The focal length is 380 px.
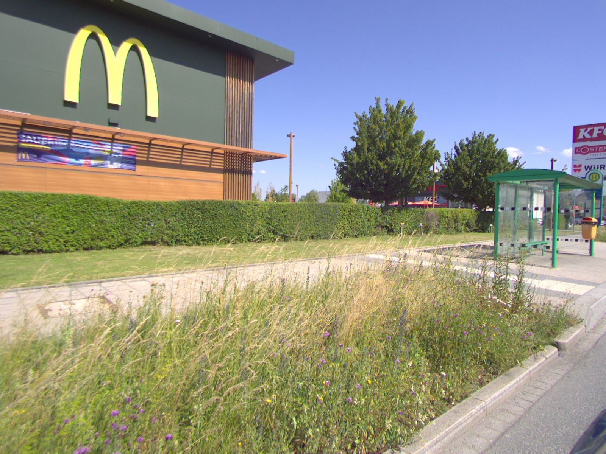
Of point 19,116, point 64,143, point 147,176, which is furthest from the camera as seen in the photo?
point 147,176

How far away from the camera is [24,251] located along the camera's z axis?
9.19 m

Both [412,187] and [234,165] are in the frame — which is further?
[234,165]

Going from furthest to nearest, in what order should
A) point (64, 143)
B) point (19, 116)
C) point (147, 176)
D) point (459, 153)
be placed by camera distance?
point (459, 153) → point (147, 176) → point (64, 143) → point (19, 116)

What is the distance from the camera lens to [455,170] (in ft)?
79.2

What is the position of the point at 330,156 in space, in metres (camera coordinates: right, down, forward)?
(1.51, -3.64, 20.21)

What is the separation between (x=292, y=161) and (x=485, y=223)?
1309 cm

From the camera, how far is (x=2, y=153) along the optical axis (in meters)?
13.3

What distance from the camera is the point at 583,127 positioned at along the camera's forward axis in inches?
3002

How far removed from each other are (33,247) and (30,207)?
899 millimetres

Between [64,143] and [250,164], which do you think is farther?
[250,164]

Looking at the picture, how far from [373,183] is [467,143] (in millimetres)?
11711

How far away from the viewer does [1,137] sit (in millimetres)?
13311

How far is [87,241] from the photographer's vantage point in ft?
32.0

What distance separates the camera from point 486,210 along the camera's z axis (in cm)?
2397

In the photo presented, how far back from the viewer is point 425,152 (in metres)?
17.1

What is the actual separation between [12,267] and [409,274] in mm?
7356

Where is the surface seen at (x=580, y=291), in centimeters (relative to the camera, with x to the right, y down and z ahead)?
(514, 115, 681)

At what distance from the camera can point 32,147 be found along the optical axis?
544 inches

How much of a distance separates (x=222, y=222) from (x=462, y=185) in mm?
18141

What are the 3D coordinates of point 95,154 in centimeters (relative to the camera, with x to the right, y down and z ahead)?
(-818, -277, 1509)

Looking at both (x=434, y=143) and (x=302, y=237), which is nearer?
(x=302, y=237)

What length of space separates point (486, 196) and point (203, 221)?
1868 cm
